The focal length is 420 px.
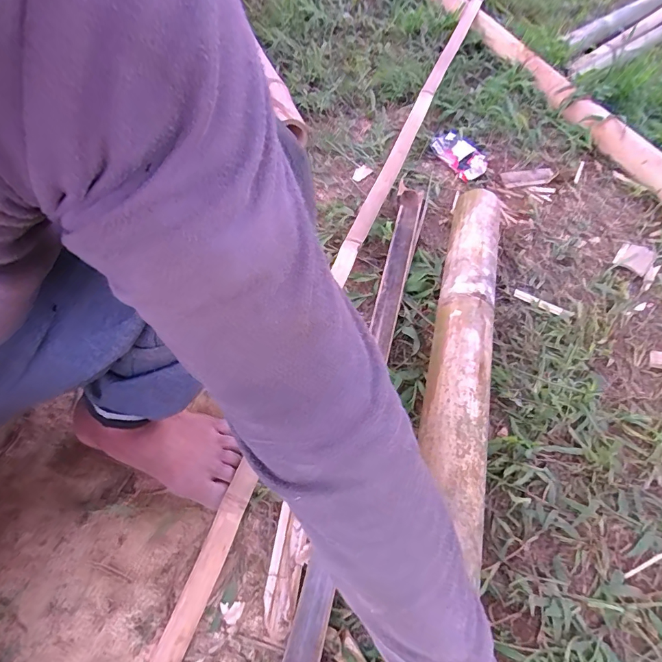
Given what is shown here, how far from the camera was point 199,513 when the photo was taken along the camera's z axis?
50.1cm

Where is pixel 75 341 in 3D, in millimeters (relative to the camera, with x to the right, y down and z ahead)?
(-189, 8, 310)

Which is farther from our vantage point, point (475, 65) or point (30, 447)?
point (475, 65)

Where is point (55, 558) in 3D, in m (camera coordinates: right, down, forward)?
(-0.308, 0.255, 0.470)

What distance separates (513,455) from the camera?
21.07 inches

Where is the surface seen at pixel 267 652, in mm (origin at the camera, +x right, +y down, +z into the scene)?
(-66, 337, 440)

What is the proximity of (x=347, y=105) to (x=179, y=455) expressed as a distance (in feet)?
2.813

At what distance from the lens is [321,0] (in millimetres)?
1244

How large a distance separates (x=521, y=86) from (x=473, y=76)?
0.392 ft

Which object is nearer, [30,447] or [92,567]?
[92,567]

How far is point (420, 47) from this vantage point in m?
1.015

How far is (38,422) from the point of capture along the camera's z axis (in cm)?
53.7

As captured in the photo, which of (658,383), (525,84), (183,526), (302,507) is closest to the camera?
(302,507)

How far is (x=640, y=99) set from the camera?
1.022 meters

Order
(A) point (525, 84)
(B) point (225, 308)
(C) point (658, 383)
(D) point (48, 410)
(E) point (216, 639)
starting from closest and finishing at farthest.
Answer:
(B) point (225, 308)
(E) point (216, 639)
(D) point (48, 410)
(C) point (658, 383)
(A) point (525, 84)

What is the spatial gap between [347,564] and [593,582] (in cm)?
40.6

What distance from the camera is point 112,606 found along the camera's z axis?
1.472 ft

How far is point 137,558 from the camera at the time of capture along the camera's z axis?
475 millimetres

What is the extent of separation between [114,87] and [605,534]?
625 millimetres

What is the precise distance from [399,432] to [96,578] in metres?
0.437

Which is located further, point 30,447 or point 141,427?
point 30,447

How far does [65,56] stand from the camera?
0.110 m

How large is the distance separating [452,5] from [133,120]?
1.345m
